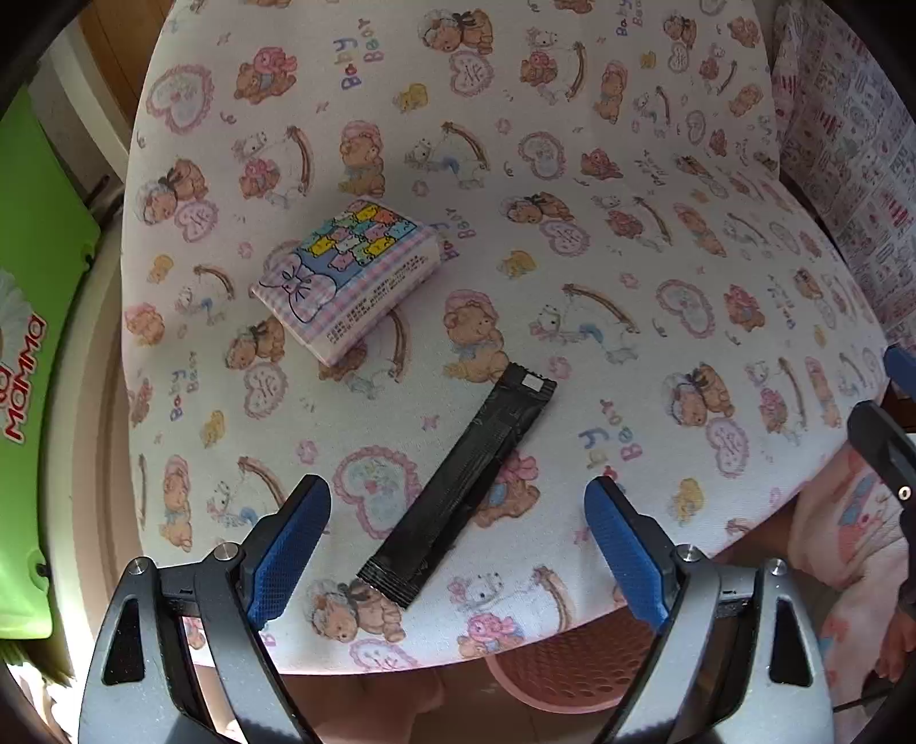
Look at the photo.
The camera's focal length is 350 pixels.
Relative to the camera, where is the long black sachet wrapper? Axes are x right, y down, z forward; units are cm. Answer: (-1.7, 6.2, 11.3)
